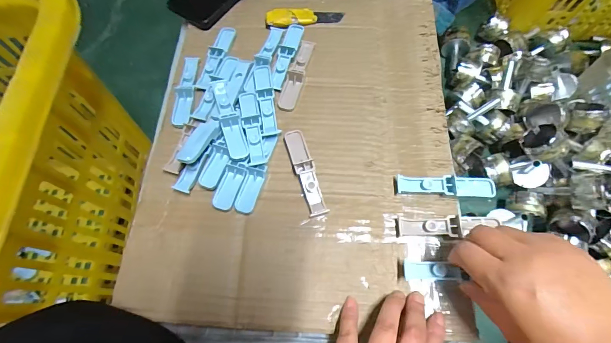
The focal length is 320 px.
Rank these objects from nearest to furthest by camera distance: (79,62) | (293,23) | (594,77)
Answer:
(79,62) → (293,23) → (594,77)

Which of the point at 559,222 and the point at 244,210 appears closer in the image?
the point at 244,210

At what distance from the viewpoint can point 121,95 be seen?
0.771 meters

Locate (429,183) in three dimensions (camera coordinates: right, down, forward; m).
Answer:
(0.128, 0.012, 0.332)

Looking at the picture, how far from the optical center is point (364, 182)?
1.127 ft

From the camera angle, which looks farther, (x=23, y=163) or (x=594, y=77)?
(x=594, y=77)

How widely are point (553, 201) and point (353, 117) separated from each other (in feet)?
1.536

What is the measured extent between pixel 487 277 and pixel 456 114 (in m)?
0.482

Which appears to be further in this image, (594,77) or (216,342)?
(594,77)

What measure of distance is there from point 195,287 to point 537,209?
22.83 inches

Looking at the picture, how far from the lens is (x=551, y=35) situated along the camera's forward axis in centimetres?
72.6

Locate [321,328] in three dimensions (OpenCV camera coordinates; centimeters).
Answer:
(1.4, 14.2, 29.0)

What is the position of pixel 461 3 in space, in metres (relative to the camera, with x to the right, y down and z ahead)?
(0.267, -0.289, 0.552)

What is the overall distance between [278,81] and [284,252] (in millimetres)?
202

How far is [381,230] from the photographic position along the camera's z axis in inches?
12.72

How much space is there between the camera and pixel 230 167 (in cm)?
34.0

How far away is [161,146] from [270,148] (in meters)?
0.129

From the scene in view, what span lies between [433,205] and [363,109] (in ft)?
0.443

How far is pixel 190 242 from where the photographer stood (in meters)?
0.322

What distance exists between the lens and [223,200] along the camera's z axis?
0.329 meters

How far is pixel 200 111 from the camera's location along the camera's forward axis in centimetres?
37.3

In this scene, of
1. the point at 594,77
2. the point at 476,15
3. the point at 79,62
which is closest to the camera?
the point at 79,62

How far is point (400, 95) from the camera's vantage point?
0.388 metres
